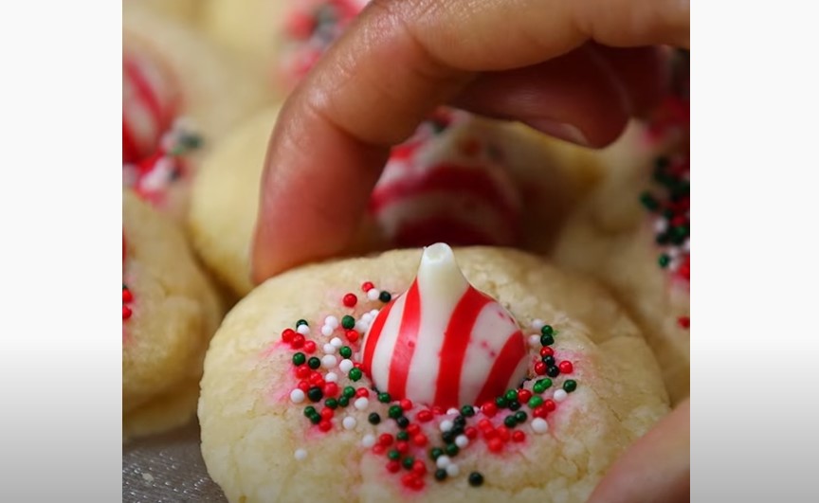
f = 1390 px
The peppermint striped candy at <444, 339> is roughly 18 millimetres across.
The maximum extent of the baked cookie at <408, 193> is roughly 57 millimetres.
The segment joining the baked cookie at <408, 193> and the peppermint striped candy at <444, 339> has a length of 38 millimetres.
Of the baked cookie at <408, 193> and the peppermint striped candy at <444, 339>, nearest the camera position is the peppermint striped candy.
